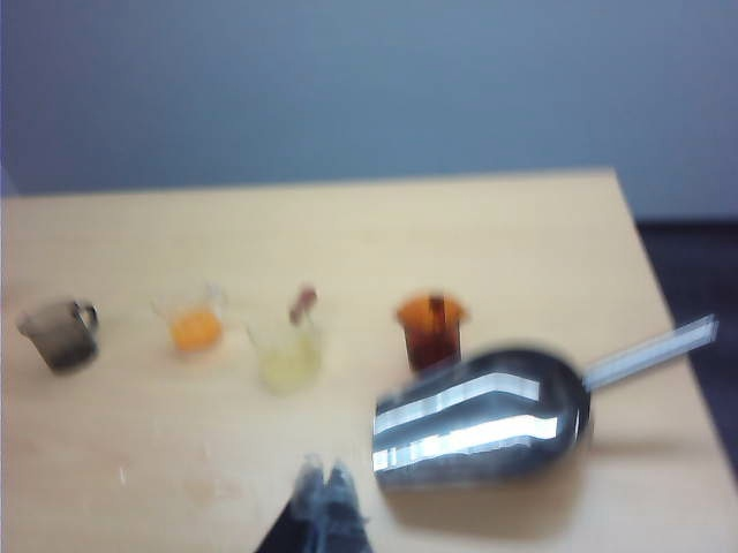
Operator: which is deeper pixel (499, 468) or the measuring cup at (63, 334)
Reply in plain English.
Robot: When pixel (499, 468) and the measuring cup at (63, 334) are compared by camera distance, the farther is the measuring cup at (63, 334).
Operator: Which is farther away in this picture, pixel (581, 484) or pixel (298, 366)? Reply in plain English.
Robot: Of pixel (581, 484) and pixel (298, 366), the camera is farther from pixel (298, 366).
Operator: Work out how far pixel (183, 335) is from the camera's viewpoint. Reply in plain English.
Robot: Along the camera's viewing axis, pixel (183, 335) is 55.6cm out.
Operator: Which object, pixel (4, 334) or pixel (411, 311), has more distance to the camera? Reply in plain English.
Robot: In this photo, of pixel (4, 334) and pixel (411, 311), the more distant one is pixel (4, 334).
Operator: From this vantage point, how far off is pixel (49, 519)? Reply in plain English.
Robot: The image puts pixel (49, 519) at a depth of 42.0cm.
Operator: Compute the norm of the vector from the measuring cup at (63, 334) to pixel (183, 335). Reply in plain English.
Robot: Straight-line distance, the measuring cup at (63, 334) to pixel (183, 335): 13.2cm.
